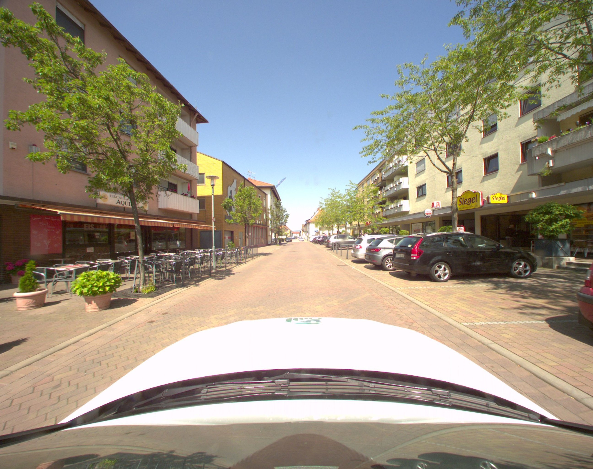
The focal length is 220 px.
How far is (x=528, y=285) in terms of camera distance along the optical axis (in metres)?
6.01

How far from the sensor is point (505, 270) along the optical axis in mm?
6985

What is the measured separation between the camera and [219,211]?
24535 mm

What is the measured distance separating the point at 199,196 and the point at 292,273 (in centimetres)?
1972

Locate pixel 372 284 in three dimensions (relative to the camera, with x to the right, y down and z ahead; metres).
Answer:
(2.29, 1.61, 7.06)

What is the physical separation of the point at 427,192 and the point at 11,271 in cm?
2820

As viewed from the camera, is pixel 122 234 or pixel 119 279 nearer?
pixel 119 279

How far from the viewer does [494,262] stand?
22.8 feet

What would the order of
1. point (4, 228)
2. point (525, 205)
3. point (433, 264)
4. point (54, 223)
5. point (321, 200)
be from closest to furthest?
1. point (433, 264)
2. point (4, 228)
3. point (54, 223)
4. point (525, 205)
5. point (321, 200)

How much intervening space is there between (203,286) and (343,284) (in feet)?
15.1

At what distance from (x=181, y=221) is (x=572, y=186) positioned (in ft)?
70.5

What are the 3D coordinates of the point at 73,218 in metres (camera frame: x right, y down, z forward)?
(-8.04, -0.50, 7.85)

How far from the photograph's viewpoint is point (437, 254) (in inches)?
266

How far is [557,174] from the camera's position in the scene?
1109cm

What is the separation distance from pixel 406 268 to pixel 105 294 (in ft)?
26.0

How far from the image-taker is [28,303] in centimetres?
489

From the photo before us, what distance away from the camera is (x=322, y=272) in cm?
937

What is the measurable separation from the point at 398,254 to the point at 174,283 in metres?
7.85

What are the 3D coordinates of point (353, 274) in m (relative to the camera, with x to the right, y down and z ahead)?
(2.10, 1.64, 8.91)

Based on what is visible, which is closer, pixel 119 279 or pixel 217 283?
pixel 119 279

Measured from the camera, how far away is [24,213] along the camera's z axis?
26.8 feet

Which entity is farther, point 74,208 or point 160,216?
point 160,216

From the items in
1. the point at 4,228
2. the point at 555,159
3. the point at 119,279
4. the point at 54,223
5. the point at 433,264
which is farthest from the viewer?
the point at 555,159
